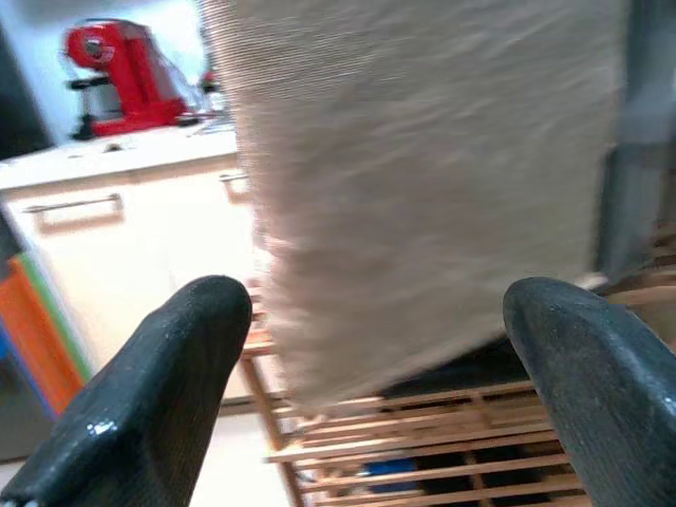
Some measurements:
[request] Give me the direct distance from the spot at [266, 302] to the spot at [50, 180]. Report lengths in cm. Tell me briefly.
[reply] They're about 78.9 centimetres apart.
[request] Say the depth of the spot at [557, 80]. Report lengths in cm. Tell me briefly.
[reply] Maybe 32.9 centimetres.
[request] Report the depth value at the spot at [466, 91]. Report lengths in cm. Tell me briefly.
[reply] It's roughly 32.0 centimetres from the lens.
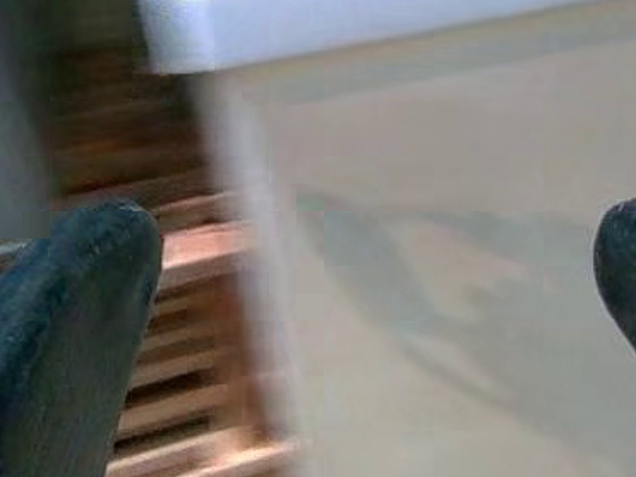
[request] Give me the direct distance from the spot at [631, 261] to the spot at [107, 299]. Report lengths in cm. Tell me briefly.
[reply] They're about 6.6 centimetres apart.
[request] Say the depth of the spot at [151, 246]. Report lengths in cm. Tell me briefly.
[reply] Maybe 10.0 centimetres.
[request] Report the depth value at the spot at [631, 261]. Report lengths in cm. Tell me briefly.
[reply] It's roughly 9.0 centimetres from the lens.
